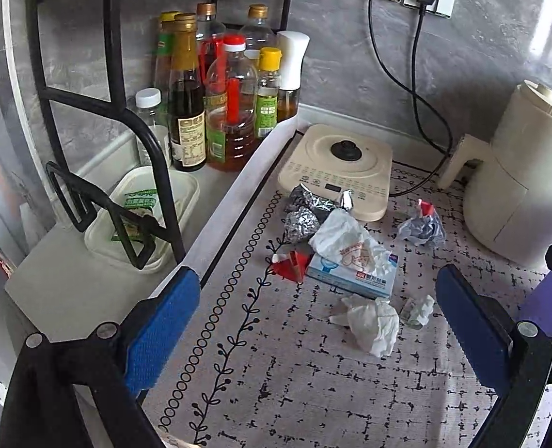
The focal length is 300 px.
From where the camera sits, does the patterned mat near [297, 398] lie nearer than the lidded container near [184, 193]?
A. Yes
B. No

A

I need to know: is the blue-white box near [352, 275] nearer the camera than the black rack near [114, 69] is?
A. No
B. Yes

A

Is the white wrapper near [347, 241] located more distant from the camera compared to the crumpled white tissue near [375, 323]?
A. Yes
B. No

A

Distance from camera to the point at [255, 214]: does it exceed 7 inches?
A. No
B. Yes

B

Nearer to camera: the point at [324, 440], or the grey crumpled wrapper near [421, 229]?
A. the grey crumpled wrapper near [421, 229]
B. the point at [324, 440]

B

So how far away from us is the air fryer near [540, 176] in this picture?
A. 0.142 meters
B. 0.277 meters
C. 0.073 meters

B

